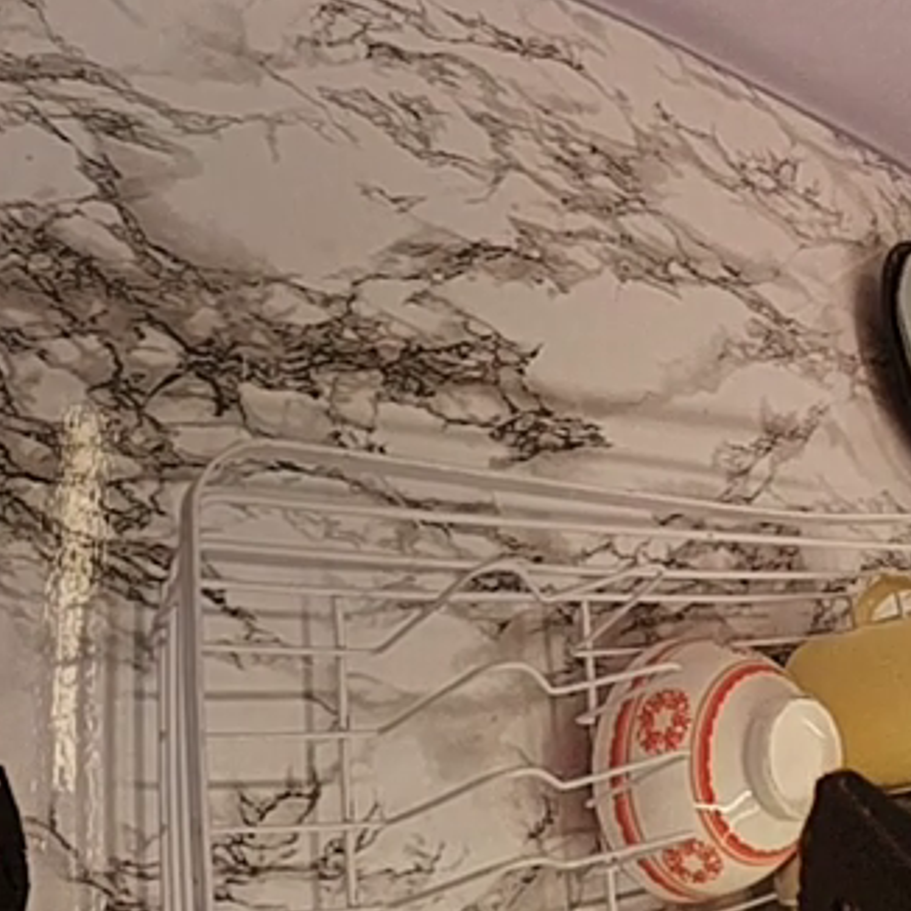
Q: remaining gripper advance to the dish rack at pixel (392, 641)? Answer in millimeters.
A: Around 181 mm.
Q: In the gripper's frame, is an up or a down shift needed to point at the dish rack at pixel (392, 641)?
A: Down.
